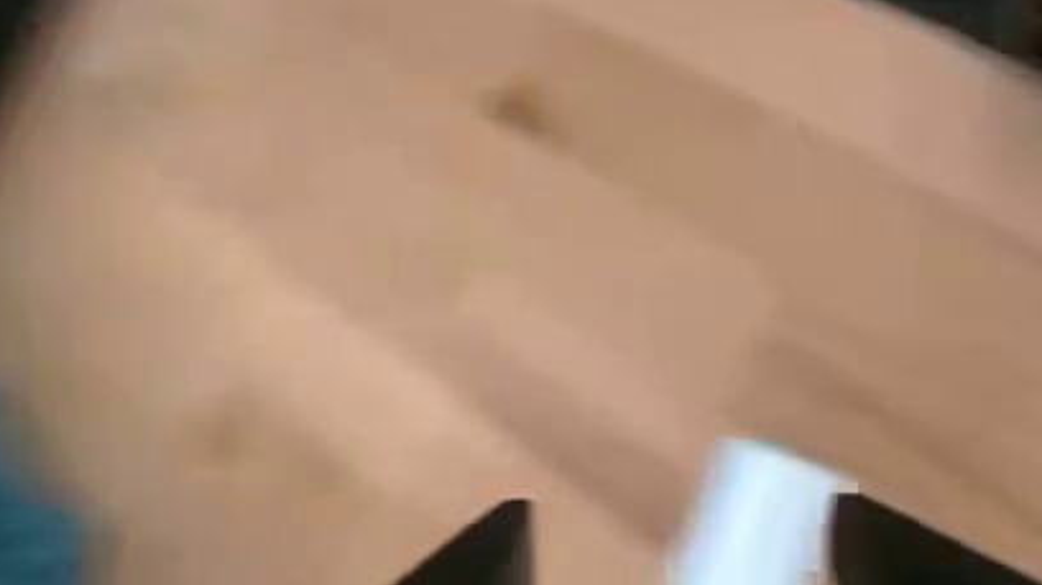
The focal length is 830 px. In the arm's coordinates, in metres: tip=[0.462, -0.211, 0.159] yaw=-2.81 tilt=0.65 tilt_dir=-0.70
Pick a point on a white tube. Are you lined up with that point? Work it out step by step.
White tube: pixel (747, 568)
Spot straight below the gripper: (824, 532)
Gap right in the image ≈ -0.021 m
Gap up in the image ≈ -0.011 m
Image right, in the arm's axes = (cos(yaw), sin(yaw)) = (cos(-2.81), sin(-2.81)) = (-0.946, -0.326)
Image up, in the arm's axes = (-sin(yaw), cos(yaw)) = (0.326, -0.946)
Move = gap right × image right + gap up × image up = -0.021 × (-0.946, -0.326) + (-0.011) × (0.326, -0.946) = (0.016, 0.017) m
Target = tip + move = (0.462, -0.211) + (0.016, 0.017) = (0.478, -0.194) m
Distance to move = √(0.016² + 0.017²) = 0.023 m
Lined up (within 0.02 m)? 0.023 ≥ 0.02, so no
